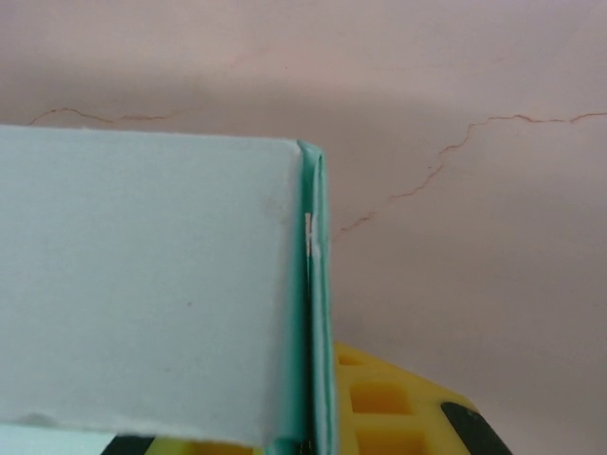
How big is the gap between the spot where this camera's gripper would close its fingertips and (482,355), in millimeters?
100

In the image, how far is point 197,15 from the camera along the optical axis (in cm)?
22.4

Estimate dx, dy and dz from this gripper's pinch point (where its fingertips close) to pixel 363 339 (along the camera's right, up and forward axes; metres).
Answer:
(0.026, -0.016, 0.069)

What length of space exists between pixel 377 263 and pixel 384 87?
9.6 centimetres

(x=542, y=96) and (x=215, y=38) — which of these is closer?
(x=542, y=96)

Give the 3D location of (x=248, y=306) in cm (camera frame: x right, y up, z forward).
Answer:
(-0.6, -0.9, 4.5)

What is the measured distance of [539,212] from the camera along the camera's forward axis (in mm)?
172

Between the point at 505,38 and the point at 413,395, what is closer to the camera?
the point at 413,395

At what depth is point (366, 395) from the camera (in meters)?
0.071

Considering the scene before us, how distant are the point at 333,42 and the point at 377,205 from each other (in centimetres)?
10.0

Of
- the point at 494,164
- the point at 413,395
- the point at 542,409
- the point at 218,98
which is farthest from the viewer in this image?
the point at 218,98

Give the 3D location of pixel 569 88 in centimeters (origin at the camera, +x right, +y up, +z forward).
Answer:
(13.7, 7.1, 18.9)

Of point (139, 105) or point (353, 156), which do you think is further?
point (139, 105)

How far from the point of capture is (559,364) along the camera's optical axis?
154 mm

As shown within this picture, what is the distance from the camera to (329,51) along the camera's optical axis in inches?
8.18

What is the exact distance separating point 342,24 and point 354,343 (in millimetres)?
175

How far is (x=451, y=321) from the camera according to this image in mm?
162

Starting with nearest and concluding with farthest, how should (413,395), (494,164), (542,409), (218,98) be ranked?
(413,395), (542,409), (494,164), (218,98)

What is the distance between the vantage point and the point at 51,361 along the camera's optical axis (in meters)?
0.042

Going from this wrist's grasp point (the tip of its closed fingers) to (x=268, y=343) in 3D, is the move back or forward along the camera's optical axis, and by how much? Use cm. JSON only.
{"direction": "back", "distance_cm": 5.2}

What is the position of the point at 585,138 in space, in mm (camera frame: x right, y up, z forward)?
(139, 43, 180)

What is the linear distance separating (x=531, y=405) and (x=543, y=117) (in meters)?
0.136

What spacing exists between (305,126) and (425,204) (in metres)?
0.073

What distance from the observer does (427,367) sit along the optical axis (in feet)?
0.517

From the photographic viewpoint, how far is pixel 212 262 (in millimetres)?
48

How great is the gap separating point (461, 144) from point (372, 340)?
0.347 feet

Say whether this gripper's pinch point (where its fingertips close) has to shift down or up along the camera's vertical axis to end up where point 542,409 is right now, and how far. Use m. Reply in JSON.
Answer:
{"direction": "down", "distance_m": 0.040}
